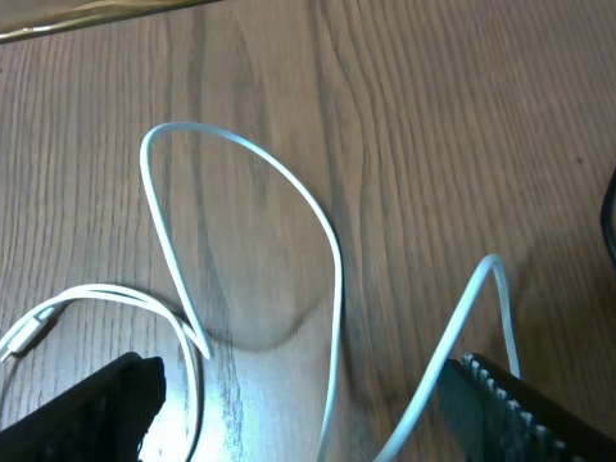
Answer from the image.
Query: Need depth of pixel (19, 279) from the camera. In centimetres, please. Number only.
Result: 20.8
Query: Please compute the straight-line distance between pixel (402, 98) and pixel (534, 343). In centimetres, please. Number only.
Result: 13.0
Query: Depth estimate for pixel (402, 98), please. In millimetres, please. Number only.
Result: 215
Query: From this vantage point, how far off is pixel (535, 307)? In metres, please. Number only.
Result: 0.176
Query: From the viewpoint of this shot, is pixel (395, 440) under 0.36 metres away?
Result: yep
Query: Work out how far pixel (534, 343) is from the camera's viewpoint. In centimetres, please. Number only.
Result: 17.1
